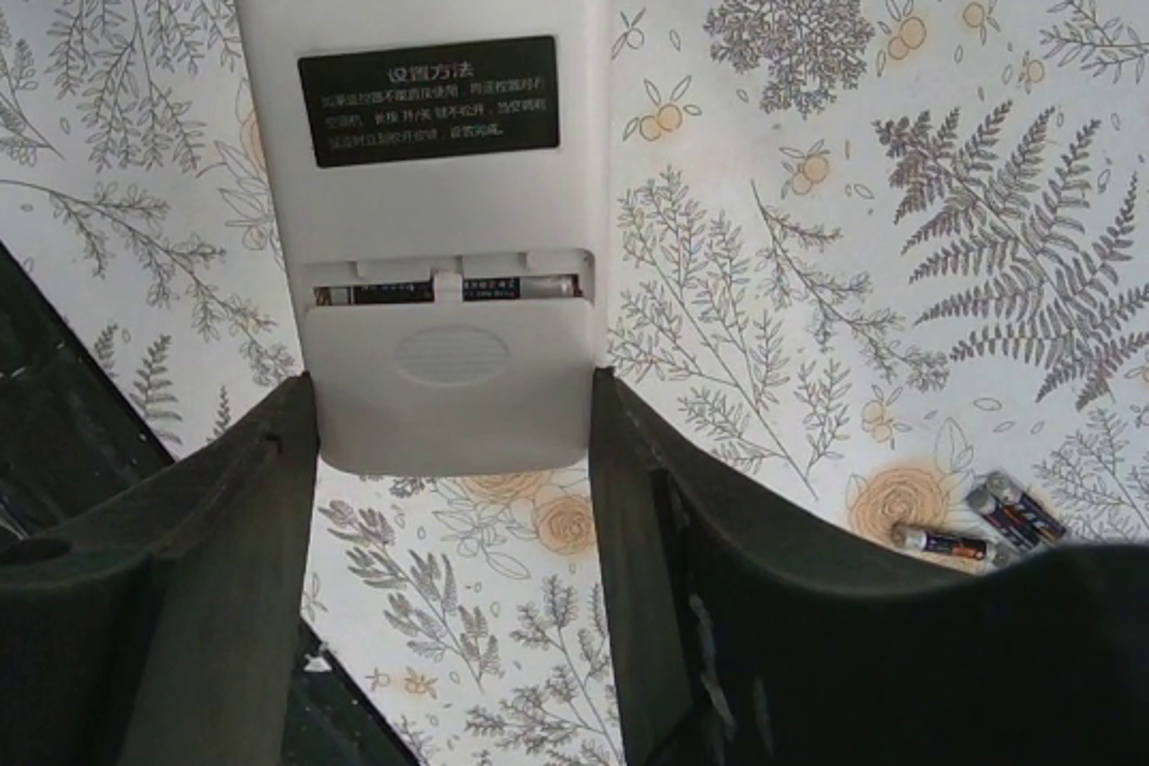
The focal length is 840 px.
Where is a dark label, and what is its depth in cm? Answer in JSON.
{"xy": [461, 97], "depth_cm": 12.2}
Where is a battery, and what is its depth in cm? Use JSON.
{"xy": [1008, 493], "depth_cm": 34.6}
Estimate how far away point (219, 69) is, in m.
0.296
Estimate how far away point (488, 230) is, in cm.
13.3
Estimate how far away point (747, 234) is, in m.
0.322
